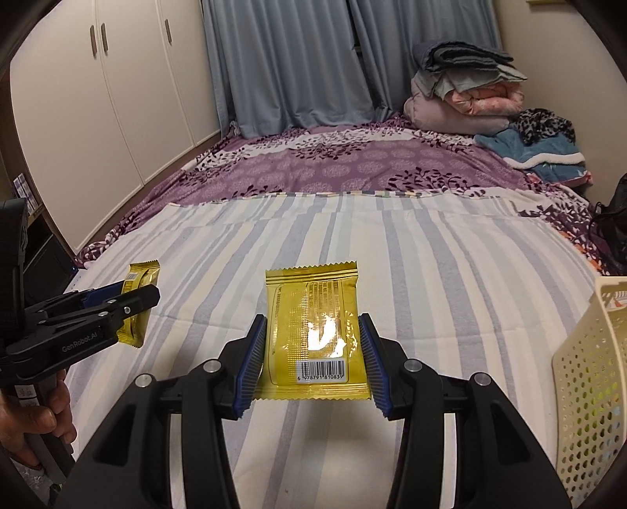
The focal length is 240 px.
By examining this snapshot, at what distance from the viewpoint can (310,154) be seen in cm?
92.1

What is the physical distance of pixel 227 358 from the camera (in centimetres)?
7.9

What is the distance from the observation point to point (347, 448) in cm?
14.8

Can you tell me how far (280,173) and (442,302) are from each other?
72.6 centimetres

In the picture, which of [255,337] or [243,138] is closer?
[255,337]

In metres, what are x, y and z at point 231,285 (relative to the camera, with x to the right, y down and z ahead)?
(-0.115, 0.039, 0.327)

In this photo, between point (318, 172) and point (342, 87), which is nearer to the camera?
point (318, 172)

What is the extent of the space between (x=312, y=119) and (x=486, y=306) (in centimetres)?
138.8

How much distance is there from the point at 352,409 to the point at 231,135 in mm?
1593

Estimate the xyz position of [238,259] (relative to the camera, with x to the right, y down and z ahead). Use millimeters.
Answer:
(-120, 3, 376)

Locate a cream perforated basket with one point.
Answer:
(588,376)

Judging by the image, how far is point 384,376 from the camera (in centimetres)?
7.0

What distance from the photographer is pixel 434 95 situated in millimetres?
884

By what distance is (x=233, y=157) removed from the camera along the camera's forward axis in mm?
1099

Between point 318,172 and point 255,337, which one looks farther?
point 318,172

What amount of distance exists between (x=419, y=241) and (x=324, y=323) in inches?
11.20

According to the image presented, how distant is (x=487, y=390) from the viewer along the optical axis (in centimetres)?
5.4

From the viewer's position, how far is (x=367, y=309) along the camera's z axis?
0.258 metres
